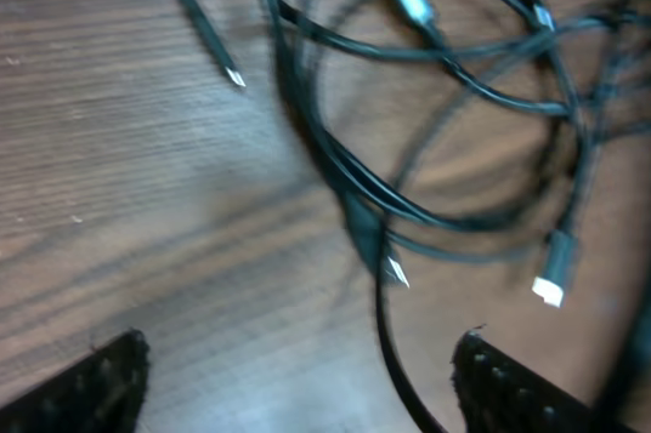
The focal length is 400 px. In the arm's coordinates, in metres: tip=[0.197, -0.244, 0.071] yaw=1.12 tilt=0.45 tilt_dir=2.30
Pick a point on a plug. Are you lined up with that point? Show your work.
Plug: pixel (550, 285)
Going straight down, the gripper lands at: (272, 283)
Error right in the picture ≈ 0.133 m
Error up in the picture ≈ -0.002 m
Picture right, in the arm's axes = (cos(yaw), sin(yaw)) = (cos(1.12), sin(1.12)) = (0.436, 0.900)
Picture up, in the arm's axes = (-sin(yaw), cos(yaw)) = (-0.900, 0.436)
Move = error right × picture right + error up × picture up = 0.133 × (0.436, 0.900) + (-0.002) × (-0.900, 0.436) = (0.060, 0.119) m
Target = tip + move = (0.197, -0.244) + (0.060, 0.119) = (0.257, -0.125) m
Length of the move = √(0.060² + 0.119²) = 0.133 m
Lined up (within 0.02 m)? 0.133 ≥ 0.02, so no
